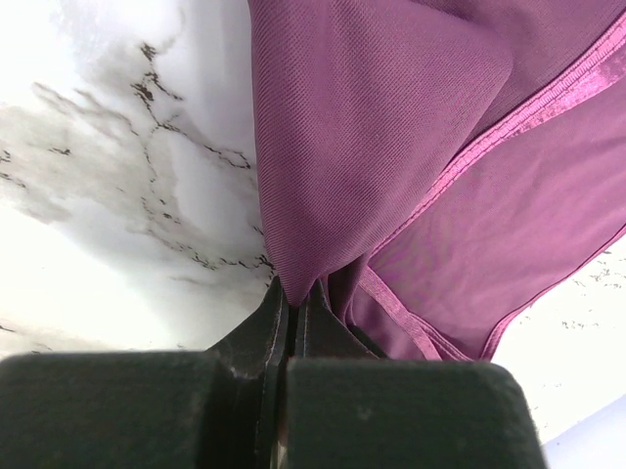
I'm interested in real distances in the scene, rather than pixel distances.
Straight-line distance, the spot at (22, 61) to the spot at (288, 322)? A rough figure will do. Tell me briefly. My estimate is 0.09 m.
which one is more distant the spot at (342, 40) or the spot at (442, 287)
Tell me briefly. The more distant is the spot at (442, 287).
How much distance separates the camera from the spot at (63, 19)? A rough figure will do. Tell me briefly. Depth: 0.08 m.
Please tell me the depth of the spot at (288, 322) as seen from the camera. A rough figure will do. Tell me briefly. 0.10 m or so.
Looking at this photo, what's the depth of the spot at (22, 61)? A rough figure will do. Tell me briefly. Depth: 0.09 m.
how far apart the spot at (342, 40) and the spot at (92, 213)
A rough figure will do. Tell me briefly. About 0.09 m, straight-line.
Please report the distance between the lens and the spot at (92, 213). A rough figure will do. Tell me briefly. Around 0.11 m.
How far apart, point to point, are the spot at (63, 19) and the spot at (572, 225)? A rough figure will do. Tell me briefly. ~0.23 m
